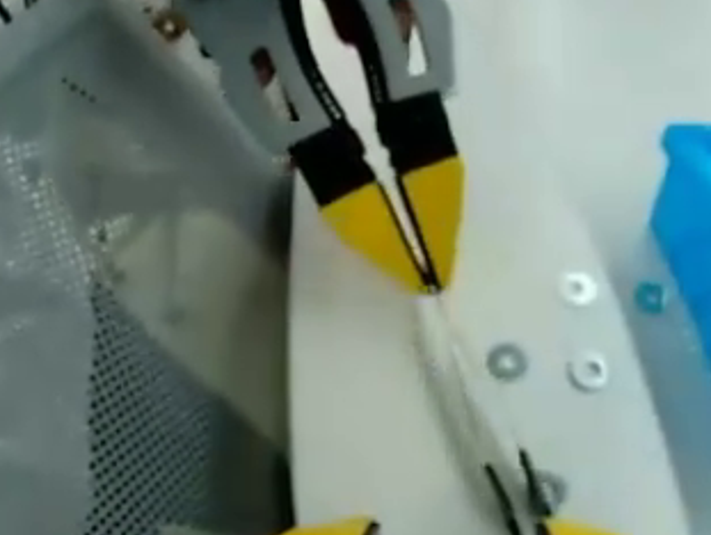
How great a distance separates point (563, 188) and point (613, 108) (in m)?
0.089

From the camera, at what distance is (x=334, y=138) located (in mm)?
149

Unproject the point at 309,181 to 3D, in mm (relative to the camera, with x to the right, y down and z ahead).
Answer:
(-15, -27, 153)

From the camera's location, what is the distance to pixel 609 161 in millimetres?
230

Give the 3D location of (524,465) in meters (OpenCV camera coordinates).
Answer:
(0.056, 0.069, 0.149)

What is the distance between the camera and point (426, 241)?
16.2cm

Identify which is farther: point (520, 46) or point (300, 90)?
point (520, 46)

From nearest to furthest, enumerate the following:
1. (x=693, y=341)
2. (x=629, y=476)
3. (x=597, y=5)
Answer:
(x=629, y=476), (x=693, y=341), (x=597, y=5)

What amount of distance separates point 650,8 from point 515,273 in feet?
1.185

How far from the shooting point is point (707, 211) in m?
0.146

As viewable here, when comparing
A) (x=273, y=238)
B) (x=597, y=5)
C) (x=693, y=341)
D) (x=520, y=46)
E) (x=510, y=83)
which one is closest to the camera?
(x=693, y=341)

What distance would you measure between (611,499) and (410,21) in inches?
6.81

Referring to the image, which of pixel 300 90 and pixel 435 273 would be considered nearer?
pixel 300 90

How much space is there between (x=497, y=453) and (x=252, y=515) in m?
0.102

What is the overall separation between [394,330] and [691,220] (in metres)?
0.130

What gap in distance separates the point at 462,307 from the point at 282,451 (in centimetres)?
9.9

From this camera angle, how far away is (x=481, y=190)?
0.757 feet

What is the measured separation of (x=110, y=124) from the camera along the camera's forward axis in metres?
0.182

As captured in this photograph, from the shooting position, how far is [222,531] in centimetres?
16.9

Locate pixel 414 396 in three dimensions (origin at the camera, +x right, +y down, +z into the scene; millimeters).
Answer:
(21, 48, 174)

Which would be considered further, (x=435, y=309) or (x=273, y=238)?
(x=273, y=238)

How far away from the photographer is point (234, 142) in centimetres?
23.6

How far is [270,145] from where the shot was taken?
0.149 m
